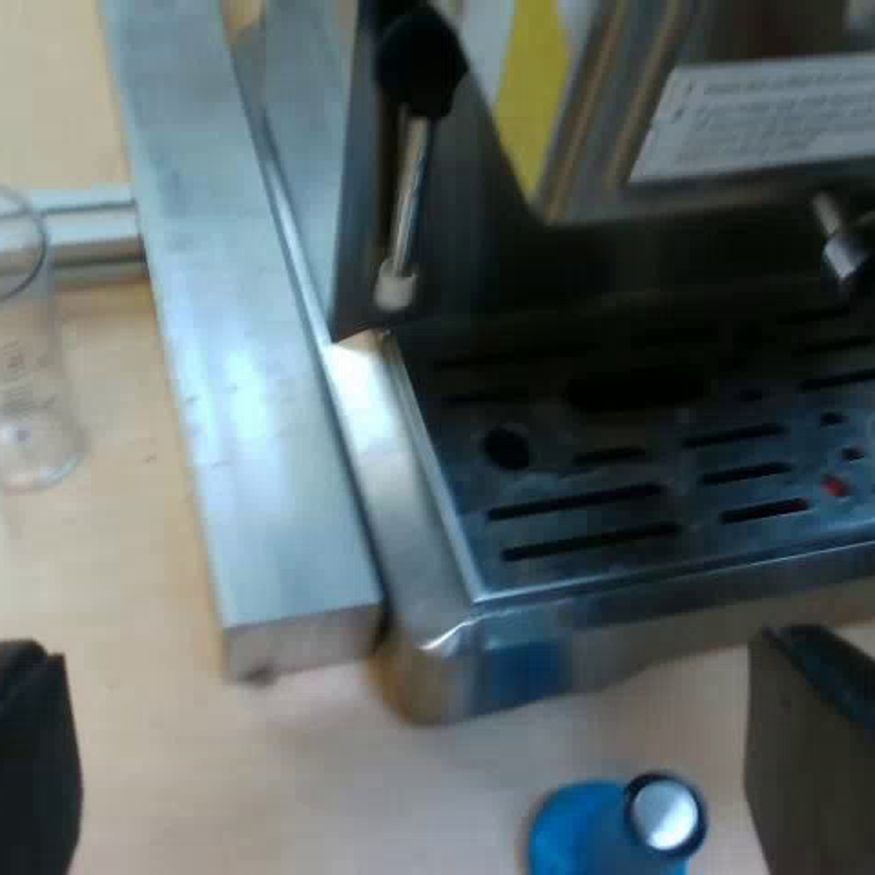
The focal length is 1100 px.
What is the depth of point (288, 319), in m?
0.403
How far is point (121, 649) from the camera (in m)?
0.382
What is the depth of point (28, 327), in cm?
33.5
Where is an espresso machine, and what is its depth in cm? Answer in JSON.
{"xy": [658, 239], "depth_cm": 39.2}
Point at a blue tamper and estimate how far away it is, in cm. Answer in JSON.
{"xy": [620, 830], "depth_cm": 30.5}
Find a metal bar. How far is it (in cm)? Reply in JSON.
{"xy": [247, 400], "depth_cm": 38.2}
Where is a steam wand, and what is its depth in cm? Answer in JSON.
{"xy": [411, 164], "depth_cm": 32.3}
